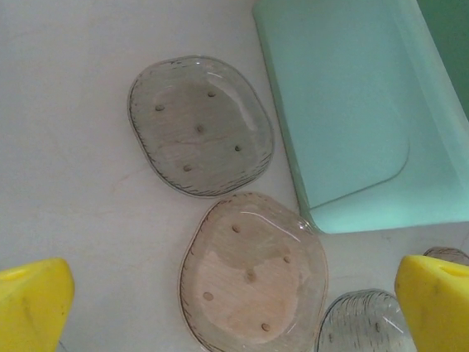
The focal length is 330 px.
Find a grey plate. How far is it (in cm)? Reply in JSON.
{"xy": [200, 123], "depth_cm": 33.5}
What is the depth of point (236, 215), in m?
0.316
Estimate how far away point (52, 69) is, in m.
0.286
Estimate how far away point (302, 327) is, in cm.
30.6
